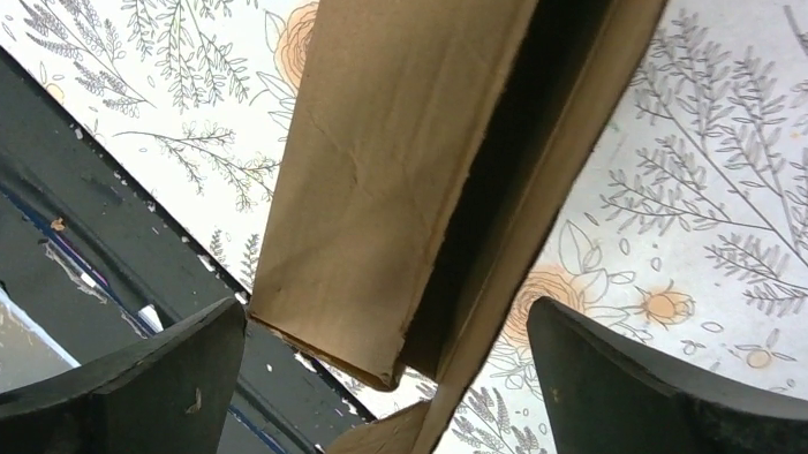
If I push the floral cloth seen at 708,250 from its right side, will it move away from the centre or toward the centre of the photo? Format: JSON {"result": "toward the centre"}
Moving the floral cloth seen at 708,250 away from the photo's centre by pushing: which side is the pusher on, right or left? Format: JSON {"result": "left"}
